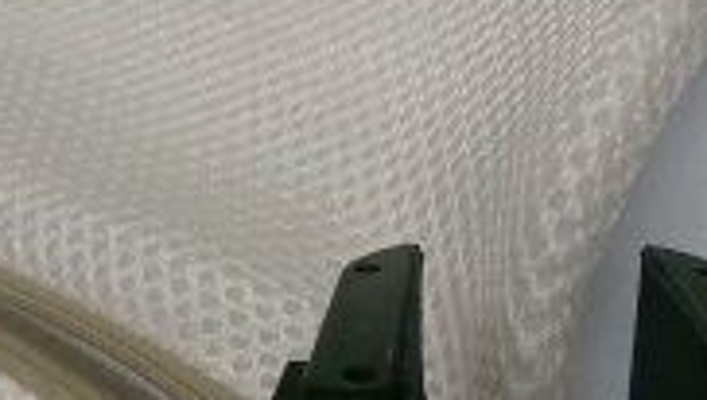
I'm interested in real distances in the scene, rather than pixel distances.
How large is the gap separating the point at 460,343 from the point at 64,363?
60mm

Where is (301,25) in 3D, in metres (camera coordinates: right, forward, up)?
(-0.010, 0.175, 0.034)

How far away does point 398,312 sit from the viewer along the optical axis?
8.5 centimetres

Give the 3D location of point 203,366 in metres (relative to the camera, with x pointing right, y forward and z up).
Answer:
(-0.021, 0.121, -0.024)

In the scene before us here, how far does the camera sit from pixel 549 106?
0.13 metres

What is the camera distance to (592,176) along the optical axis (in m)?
0.11

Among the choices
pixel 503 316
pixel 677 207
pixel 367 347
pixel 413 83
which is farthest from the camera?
pixel 413 83

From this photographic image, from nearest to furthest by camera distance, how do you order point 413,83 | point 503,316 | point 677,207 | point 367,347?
1. point 367,347
2. point 503,316
3. point 677,207
4. point 413,83

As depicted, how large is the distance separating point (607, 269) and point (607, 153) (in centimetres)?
2.5

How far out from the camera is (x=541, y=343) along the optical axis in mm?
95

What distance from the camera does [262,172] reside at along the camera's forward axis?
152 millimetres

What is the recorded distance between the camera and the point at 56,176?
0.16 m

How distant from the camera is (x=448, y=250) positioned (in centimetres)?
12.9

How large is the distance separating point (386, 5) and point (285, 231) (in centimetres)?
5.8

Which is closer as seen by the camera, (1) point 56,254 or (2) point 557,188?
(2) point 557,188

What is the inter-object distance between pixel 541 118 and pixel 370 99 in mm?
41

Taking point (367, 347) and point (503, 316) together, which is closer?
point (367, 347)

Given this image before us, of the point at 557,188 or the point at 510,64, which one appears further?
the point at 510,64

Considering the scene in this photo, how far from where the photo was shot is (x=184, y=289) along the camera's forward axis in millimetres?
130

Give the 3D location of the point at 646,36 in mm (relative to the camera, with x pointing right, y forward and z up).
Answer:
(43, 122, 24)

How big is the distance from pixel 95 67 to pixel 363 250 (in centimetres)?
7.6

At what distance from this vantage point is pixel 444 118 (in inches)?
5.99
